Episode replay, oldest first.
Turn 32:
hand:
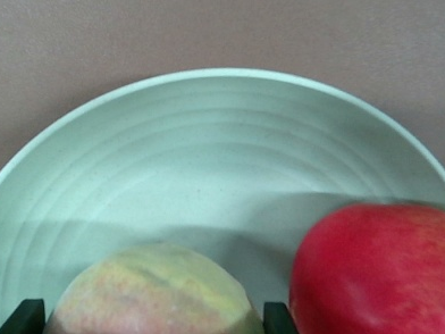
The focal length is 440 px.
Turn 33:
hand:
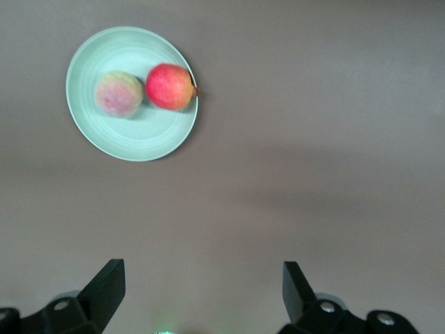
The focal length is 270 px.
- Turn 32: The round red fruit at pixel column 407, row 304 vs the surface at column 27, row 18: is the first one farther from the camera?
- no
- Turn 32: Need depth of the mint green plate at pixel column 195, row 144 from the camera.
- about 18 centimeters
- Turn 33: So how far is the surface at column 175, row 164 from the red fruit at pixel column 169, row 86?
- about 16 centimeters
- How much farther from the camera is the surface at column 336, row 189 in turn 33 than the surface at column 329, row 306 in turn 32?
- 40 centimeters
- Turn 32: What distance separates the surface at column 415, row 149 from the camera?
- about 18 centimeters
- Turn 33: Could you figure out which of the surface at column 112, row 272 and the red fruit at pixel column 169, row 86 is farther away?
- the red fruit at pixel column 169, row 86
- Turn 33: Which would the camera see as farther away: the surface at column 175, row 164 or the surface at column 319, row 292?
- the surface at column 319, row 292
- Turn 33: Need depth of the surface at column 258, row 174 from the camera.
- about 54 centimeters
